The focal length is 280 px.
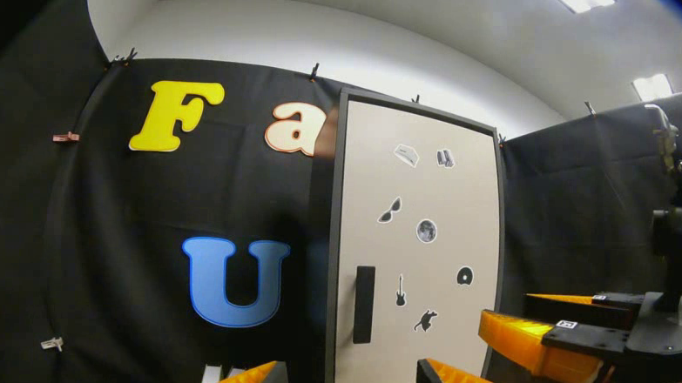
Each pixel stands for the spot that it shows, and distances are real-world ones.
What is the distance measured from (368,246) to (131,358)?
86.4 centimetres

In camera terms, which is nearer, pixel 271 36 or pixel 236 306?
pixel 236 306

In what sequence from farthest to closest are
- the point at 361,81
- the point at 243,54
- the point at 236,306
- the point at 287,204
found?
the point at 361,81, the point at 243,54, the point at 287,204, the point at 236,306

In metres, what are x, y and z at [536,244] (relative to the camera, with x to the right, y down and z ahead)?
(0.916, 0.242, 1.047)

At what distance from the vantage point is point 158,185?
2.435ft

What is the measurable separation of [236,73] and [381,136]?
2.505ft

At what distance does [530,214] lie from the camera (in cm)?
112.9

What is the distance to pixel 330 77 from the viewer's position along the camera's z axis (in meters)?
1.189

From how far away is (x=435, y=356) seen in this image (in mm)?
438

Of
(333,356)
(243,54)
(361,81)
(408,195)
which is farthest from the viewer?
(361,81)

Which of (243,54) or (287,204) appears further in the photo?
(243,54)

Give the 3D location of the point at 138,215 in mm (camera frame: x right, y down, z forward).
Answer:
(-622, 55, 693)

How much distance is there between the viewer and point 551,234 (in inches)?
38.92

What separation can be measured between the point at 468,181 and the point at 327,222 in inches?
12.33

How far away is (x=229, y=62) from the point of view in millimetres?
955

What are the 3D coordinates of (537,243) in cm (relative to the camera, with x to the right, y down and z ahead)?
(91.9, 23.7, 104.5)

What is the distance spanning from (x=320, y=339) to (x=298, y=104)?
894 mm

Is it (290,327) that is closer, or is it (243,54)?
(290,327)

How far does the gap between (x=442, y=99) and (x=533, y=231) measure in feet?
3.194

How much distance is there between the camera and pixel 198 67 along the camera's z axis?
90.1cm

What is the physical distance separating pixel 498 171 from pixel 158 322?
1054 millimetres

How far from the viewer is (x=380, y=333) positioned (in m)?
0.425

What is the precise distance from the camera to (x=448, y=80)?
162.1 centimetres
